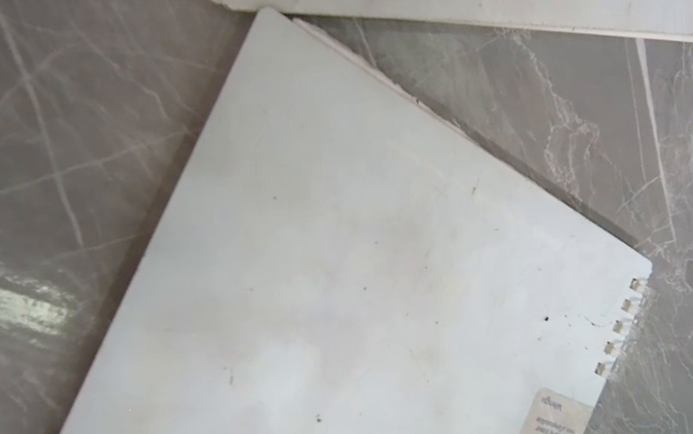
1. distance from camera to the point at (28, 254) (centimetres)? Leave out the unit.
15.3
2. distance from camera to the point at (189, 132) (centimetres)? Leave out the unit.
16.1
3. distance from camera to the point at (585, 412) (centimetres)? Leave out the unit.
20.3
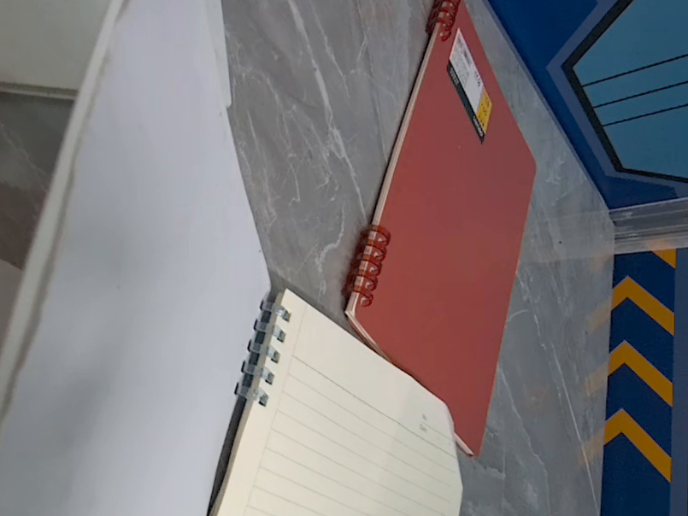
4. distance from camera to the point at (382, 325) (centimetres)? Leave out the unit.
34.5
5. distance from camera to the point at (477, 357) (centimetres)? Leave out the unit.
44.6
6. distance from camera to the point at (313, 443) (centimetres)? Leave out the unit.
28.1
